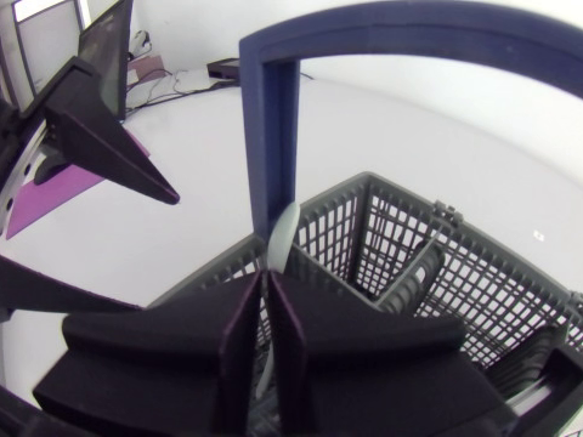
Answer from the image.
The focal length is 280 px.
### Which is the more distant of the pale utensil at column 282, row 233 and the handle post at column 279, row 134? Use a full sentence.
Comparing how far the pale utensil at column 282, row 233 and the handle post at column 279, row 134 are from the camera, the farther is the pale utensil.

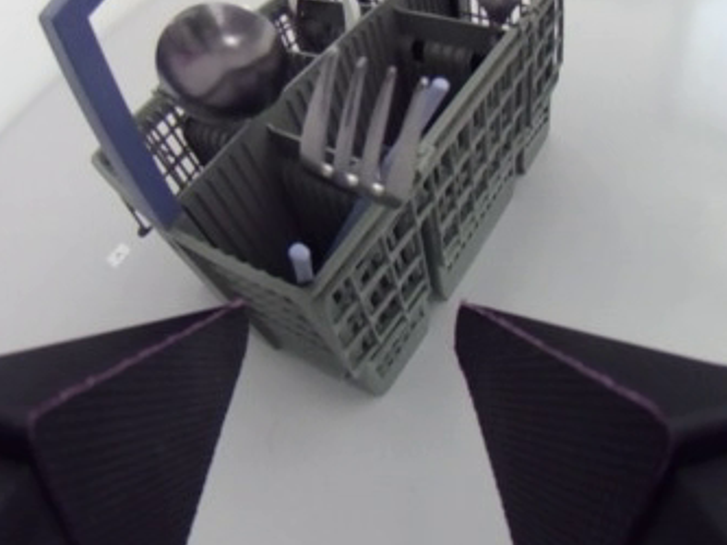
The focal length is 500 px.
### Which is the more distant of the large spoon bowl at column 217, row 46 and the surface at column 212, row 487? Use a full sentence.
Comparing how far the large spoon bowl at column 217, row 46 and the surface at column 212, row 487 are from the camera, the farther is the surface at column 212, row 487.

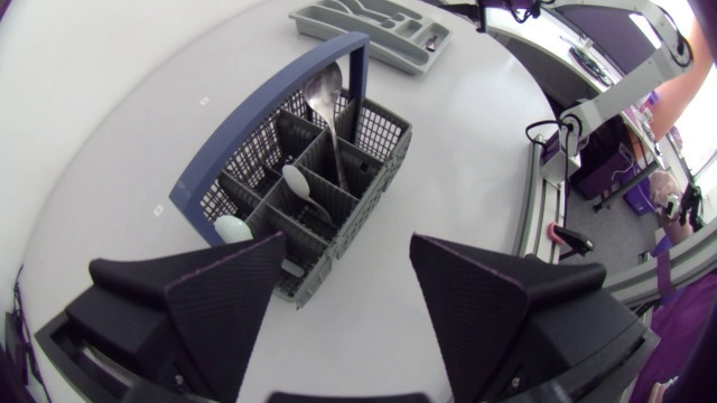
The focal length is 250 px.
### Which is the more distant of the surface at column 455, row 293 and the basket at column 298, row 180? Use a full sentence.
Comparing how far the surface at column 455, row 293 and the basket at column 298, row 180 are from the camera, the farther is the basket at column 298, row 180.

